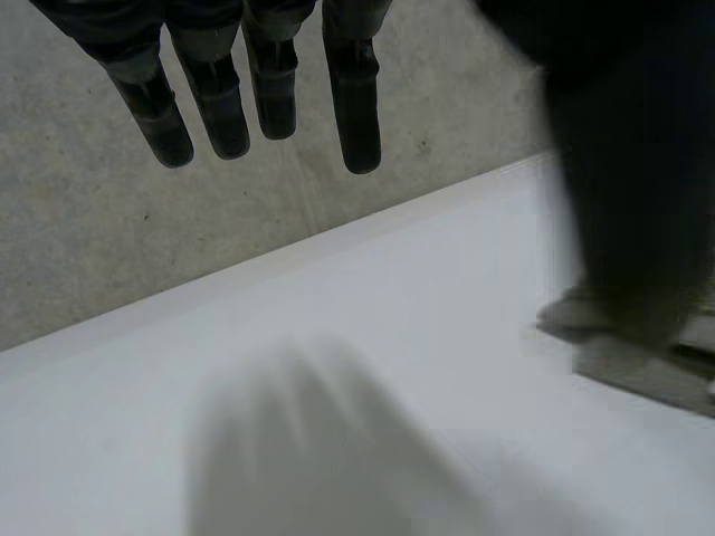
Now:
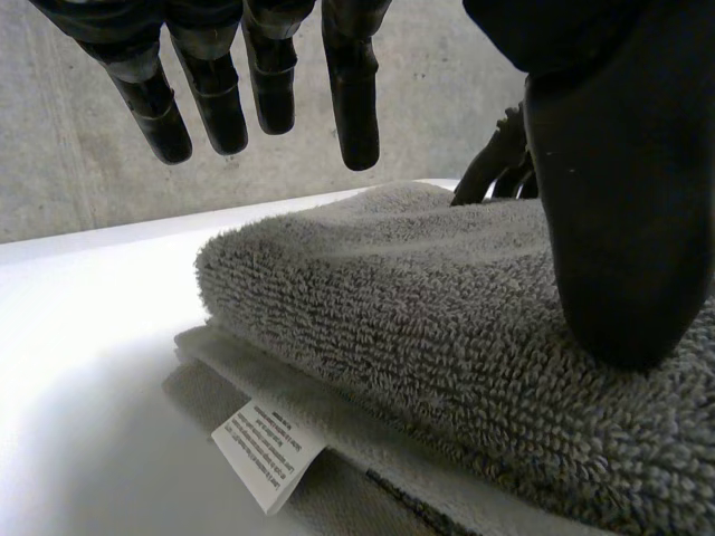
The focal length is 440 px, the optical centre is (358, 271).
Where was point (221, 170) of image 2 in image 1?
[415, 157]
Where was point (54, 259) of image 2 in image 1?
[312, 265]
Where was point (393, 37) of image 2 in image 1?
out of view
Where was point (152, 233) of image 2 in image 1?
[375, 228]
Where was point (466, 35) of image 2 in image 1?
out of view
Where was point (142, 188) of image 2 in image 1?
[351, 187]
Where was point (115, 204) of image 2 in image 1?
[332, 207]
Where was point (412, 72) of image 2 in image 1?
out of view
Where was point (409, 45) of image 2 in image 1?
out of view
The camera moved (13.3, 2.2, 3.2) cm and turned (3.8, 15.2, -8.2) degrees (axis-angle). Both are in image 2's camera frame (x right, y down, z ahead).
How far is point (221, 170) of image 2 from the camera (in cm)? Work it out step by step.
Same point in image 1: (415, 157)
Lens distortion: small
Without the rotation = (415, 157) rotated by (-3.8, -15.2, 8.2) degrees = (311, 189)
Parallax in x = 311 − 221 = 90 px
Pixels from centre = 311 − 358 = -47 px
Depth = (focal length × move right − pixels from centre × move ahead) ÷ parallax = (440 × 13.3 − (-47) × 3.2) ÷ 90 = (5852 − (-150.4)) ÷ 90 = 6002.4 ÷ 90 = 66.7 cm
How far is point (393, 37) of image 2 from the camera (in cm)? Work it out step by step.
Same point in image 1: out of view, so can't triangulate
Estimated depth ≈ 82.7 cm
